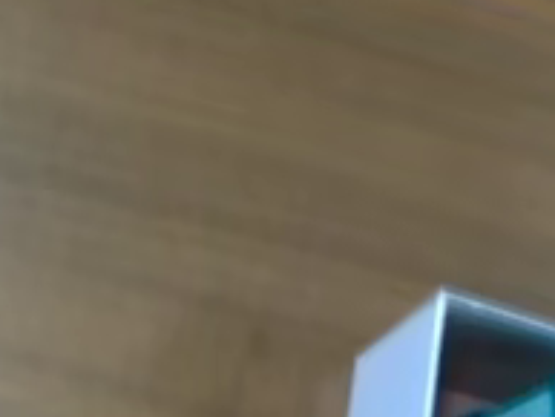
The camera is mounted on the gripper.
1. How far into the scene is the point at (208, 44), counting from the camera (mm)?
about 527 millimetres
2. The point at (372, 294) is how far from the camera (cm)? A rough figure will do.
about 49 centimetres
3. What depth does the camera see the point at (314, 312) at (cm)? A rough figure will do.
about 47 centimetres
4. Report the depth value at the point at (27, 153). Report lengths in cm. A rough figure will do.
about 46 centimetres
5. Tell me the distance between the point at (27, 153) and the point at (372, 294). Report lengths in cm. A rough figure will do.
about 19 centimetres
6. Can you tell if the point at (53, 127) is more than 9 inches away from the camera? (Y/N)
Y
